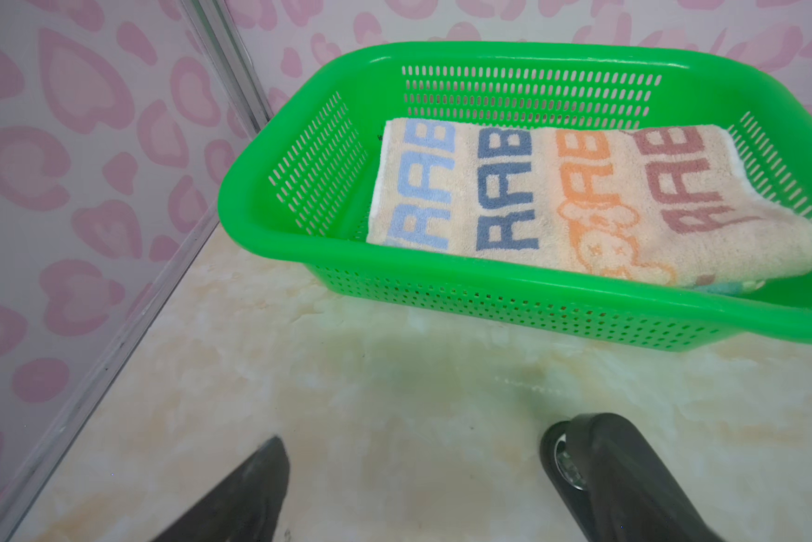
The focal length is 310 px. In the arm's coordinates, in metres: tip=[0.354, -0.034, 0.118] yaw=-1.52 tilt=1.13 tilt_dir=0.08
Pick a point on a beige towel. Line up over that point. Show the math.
Beige towel: pixel (643, 206)
Spot straight below the gripper: (443, 498)
Offset right in the image ≈ 0.150 m
Offset up in the image ≈ 0.159 m
Image right, in the arm's axes = (cos(yaw), sin(yaw)) = (cos(-1.52), sin(-1.52)) = (0.051, -0.999)
Image up, in the arm's axes = (-sin(yaw), cos(yaw)) = (0.999, 0.051)
Move = offset right × image right + offset up × image up = 0.150 × (0.051, -0.999) + 0.159 × (0.999, 0.051) = (0.166, -0.142) m
Goal = tip + move = (0.354, -0.034) + (0.166, -0.142) = (0.520, -0.176) m
Length of the move = √(0.166² + (-0.142)²) = 0.218 m
Lined up to begin with (within 0.02 m)? 0.218 ≥ 0.02, so no
